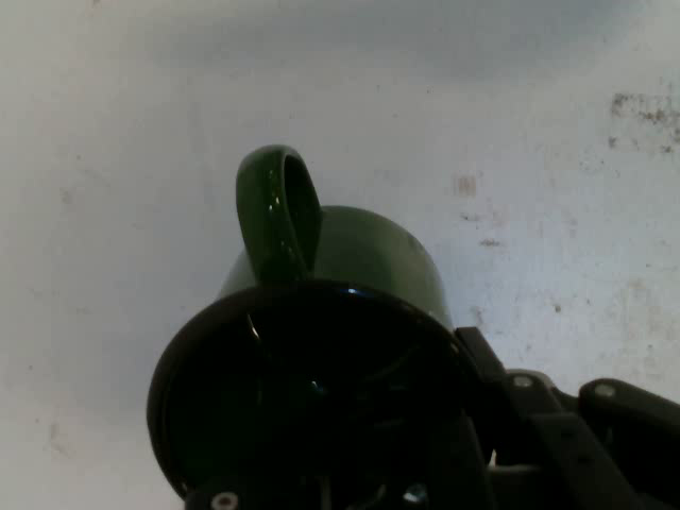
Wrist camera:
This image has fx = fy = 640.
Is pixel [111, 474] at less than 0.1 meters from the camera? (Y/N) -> N.
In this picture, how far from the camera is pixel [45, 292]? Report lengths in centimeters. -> The z-distance from the camera to pixel [45, 292] is 26.7 centimeters.
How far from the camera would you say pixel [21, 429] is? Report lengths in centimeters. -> Measured from the camera, pixel [21, 429] is 25.7 centimeters away.
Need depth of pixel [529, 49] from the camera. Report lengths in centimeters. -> The range from the camera to pixel [529, 49] is 26.9 centimeters.
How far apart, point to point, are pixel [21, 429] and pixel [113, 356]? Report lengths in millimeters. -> Going straight from pixel [21, 429] to pixel [113, 356] covers 45 millimeters.
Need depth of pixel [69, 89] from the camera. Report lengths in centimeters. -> The camera is separated from pixel [69, 89] by 28.3 centimeters.
